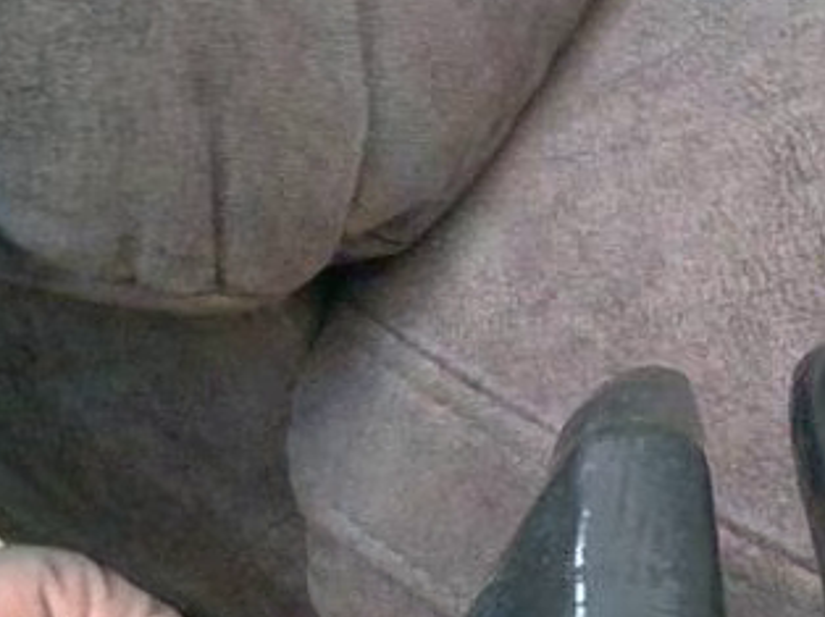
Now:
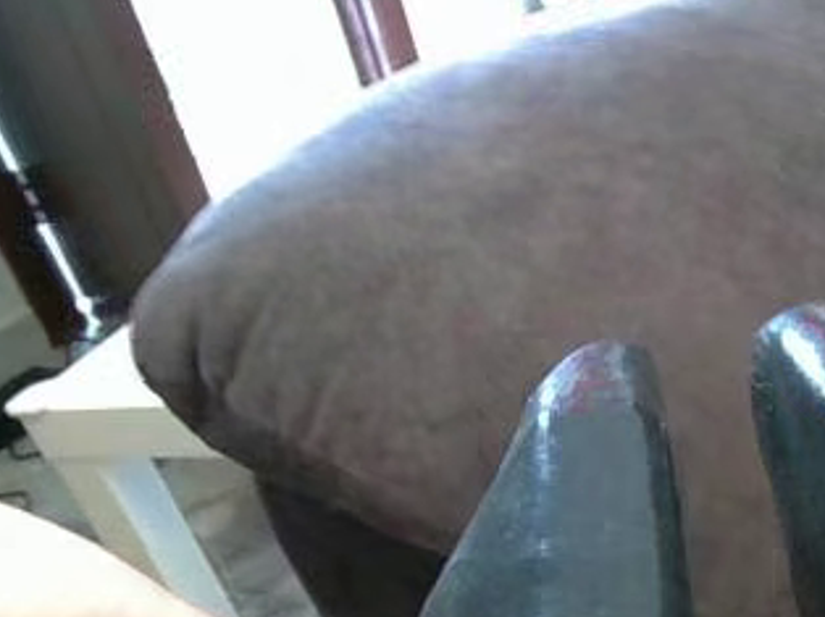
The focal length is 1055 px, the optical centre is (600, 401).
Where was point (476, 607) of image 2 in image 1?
on the gripper
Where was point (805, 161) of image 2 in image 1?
out of view
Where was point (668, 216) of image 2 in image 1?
out of view
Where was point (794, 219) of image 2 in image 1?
out of view
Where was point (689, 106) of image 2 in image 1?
out of view
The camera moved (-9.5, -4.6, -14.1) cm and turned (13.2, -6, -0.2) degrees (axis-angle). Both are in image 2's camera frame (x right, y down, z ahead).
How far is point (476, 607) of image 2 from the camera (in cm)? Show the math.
Match in image 1: it moves with the camera, so can't triangulate
Depth by eye ≈ 6.2 cm
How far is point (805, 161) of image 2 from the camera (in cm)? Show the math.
Match in image 1: out of view, so can't triangulate
Depth by eye ≈ 37.9 cm
